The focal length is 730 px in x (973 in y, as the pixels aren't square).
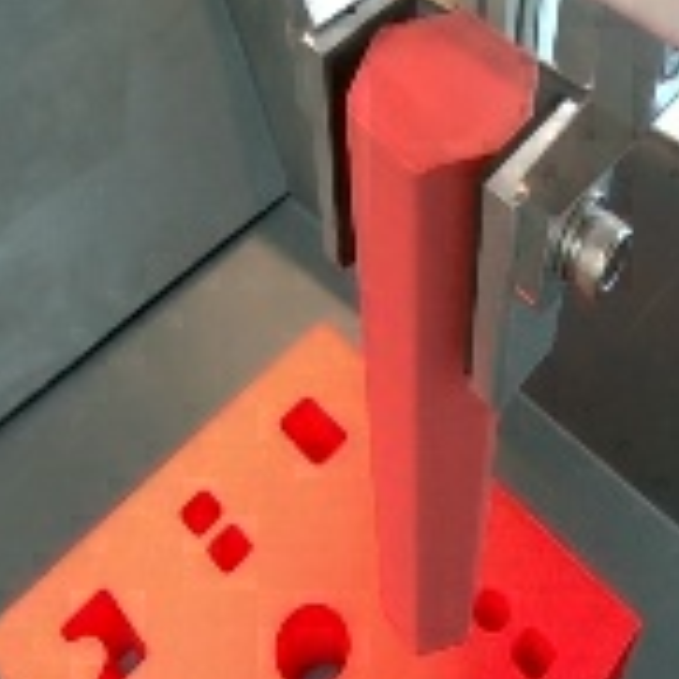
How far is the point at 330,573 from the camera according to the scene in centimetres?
35.7

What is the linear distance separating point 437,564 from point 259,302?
363 millimetres

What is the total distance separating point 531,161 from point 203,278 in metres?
0.46

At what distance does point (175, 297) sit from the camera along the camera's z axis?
1.791 feet

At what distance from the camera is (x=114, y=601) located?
36.4 centimetres

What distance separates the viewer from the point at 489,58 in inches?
4.93

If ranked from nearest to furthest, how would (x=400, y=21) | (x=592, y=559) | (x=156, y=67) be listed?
(x=400, y=21) < (x=592, y=559) < (x=156, y=67)

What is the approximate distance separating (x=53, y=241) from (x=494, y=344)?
453 millimetres

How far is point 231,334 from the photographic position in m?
0.52

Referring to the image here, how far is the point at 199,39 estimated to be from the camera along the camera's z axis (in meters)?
0.58

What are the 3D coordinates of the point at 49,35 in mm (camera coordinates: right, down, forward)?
(-198, -155, 534)

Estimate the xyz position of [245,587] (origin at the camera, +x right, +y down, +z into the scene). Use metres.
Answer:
(-0.046, 0.092, 0.357)

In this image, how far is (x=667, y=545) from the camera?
0.40 metres

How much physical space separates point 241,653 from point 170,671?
0.108 feet

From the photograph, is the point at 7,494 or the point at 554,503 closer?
the point at 554,503

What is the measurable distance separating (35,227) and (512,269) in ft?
1.52

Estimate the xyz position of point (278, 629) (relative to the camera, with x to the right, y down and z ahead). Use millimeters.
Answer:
(-29, 104, 343)

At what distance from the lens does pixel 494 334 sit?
0.12m

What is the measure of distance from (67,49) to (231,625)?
1.130 feet

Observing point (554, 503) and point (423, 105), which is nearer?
point (423, 105)

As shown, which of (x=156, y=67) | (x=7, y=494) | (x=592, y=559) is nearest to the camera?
(x=592, y=559)

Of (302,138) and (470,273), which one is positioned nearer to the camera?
(470,273)

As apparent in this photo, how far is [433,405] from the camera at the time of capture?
148mm
